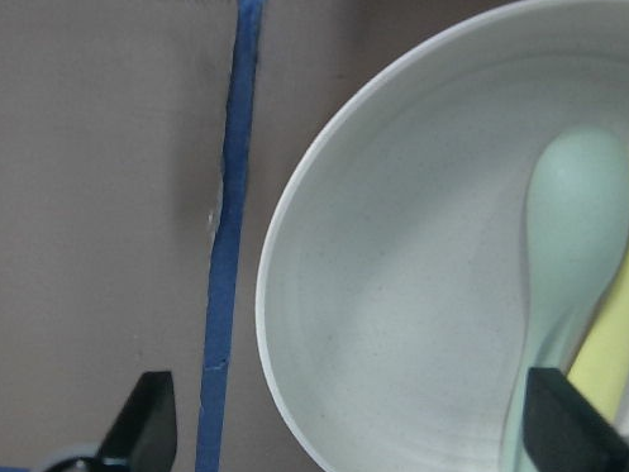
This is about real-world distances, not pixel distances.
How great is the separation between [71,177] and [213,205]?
4.9 centimetres

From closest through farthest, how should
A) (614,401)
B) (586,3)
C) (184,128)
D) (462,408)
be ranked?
(586,3)
(184,128)
(614,401)
(462,408)

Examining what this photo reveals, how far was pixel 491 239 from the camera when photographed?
21.8cm

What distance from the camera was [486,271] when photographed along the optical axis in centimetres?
22.3

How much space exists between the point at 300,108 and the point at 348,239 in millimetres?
50

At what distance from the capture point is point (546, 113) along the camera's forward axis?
0.203 metres

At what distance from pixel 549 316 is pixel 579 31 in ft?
0.320

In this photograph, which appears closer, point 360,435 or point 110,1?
point 110,1

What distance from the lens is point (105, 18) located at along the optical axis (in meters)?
0.183

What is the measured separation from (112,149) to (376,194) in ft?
0.300

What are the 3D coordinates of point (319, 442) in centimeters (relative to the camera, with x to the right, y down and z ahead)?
(0.2, 7.6, 21.8)

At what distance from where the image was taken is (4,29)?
183mm

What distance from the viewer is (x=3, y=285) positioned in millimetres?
214

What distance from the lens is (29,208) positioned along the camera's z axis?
204 millimetres

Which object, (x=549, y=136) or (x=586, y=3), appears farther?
(x=549, y=136)

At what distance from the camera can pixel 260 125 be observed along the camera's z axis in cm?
19.8

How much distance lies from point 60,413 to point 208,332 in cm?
7.1

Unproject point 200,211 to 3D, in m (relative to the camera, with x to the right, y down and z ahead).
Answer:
(-0.040, -0.008, 0.208)

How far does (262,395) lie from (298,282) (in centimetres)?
5.3

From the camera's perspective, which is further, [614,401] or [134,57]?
[614,401]

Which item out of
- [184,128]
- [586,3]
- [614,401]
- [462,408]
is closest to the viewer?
[586,3]

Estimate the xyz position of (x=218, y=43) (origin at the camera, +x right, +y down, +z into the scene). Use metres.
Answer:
(-0.031, -0.061, 0.188)

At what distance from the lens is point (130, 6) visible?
0.183 meters
